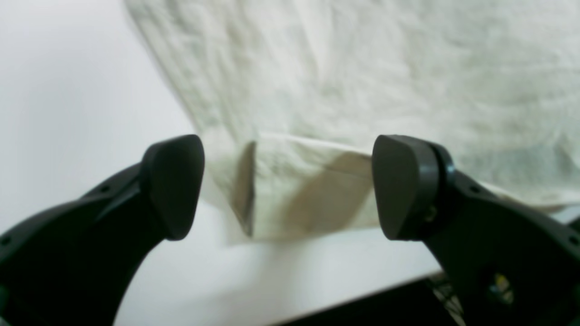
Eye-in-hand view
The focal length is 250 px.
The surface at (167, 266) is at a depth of 166 millimeters.
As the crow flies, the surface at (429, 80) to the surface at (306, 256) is 128 millimeters.
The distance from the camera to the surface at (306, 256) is 152 millimeters.
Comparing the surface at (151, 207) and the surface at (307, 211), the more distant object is the surface at (307, 211).
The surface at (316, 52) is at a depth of 146 millimeters.
